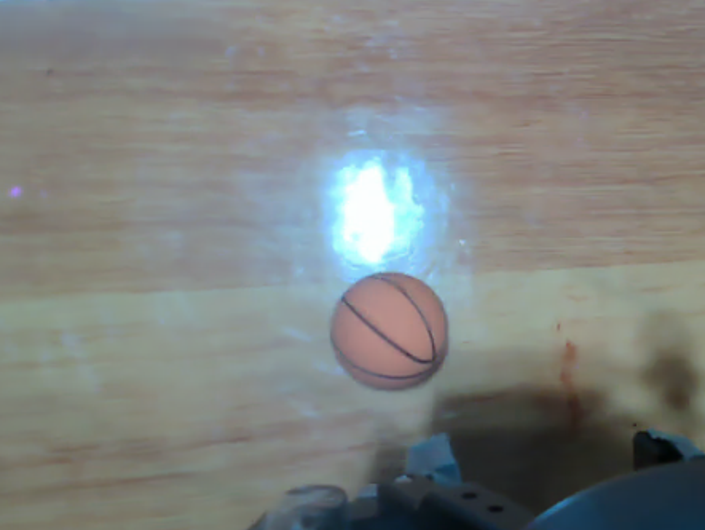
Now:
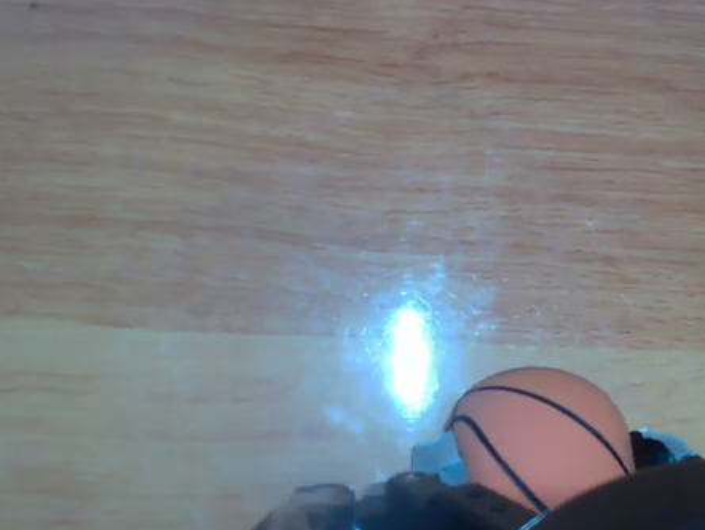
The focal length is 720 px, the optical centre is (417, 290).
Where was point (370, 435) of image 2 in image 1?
[315, 341]
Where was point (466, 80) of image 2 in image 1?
[353, 103]
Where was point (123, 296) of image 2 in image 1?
[150, 271]
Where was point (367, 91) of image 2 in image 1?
[287, 117]
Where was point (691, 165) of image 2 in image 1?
[503, 150]
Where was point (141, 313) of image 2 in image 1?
[163, 281]
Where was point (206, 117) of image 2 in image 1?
[182, 146]
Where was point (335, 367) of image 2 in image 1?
[289, 303]
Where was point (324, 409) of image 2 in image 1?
[285, 329]
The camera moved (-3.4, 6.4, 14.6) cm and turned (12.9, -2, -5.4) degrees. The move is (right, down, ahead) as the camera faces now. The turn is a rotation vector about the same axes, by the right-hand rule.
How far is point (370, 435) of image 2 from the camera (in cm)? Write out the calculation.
Match in image 1: (315, 341)
Lens distortion: small
Without the rotation = (315, 341) rotated by (-12.9, 2, 5.4) degrees = (325, 499)
Disparity in y = 499 - 435 = 64 px
Pixels from centre = 499 - 290 = 209 px
Depth = (focal length * move down - pixels from centre * move ahead) / disparity = (720 * 6.4 - 209 * 14.6) / 64 = (4608 - 3051.4) / 64 = 1556.6 / 64 = 24.3 cm
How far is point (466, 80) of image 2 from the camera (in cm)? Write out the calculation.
Match in image 1: (353, 103)
Lens distortion: small
Without the rotation = (353, 103) rotated by (-12.9, 2, 5.4) degrees = (390, 265)
Disparity in y = 265 - 80 = 185 px
Pixels from centre = 265 - 290 = -25 px
Depth = (focal length * move down - pixels from centre * move ahead) / disparity = (720 * 6.4 - (-25) * 14.6) / 185 = (4608 - (-365)) / 185 = 4973 / 185 = 26.9 cm
